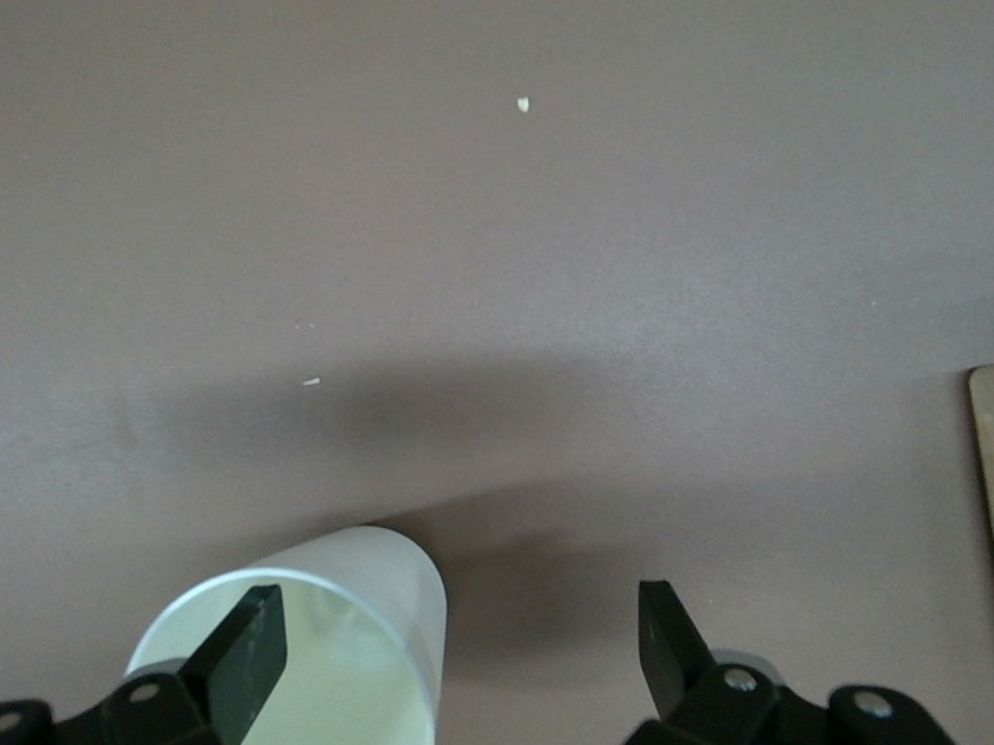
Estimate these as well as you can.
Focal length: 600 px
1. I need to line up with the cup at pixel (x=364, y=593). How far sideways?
24 millimeters to the left.
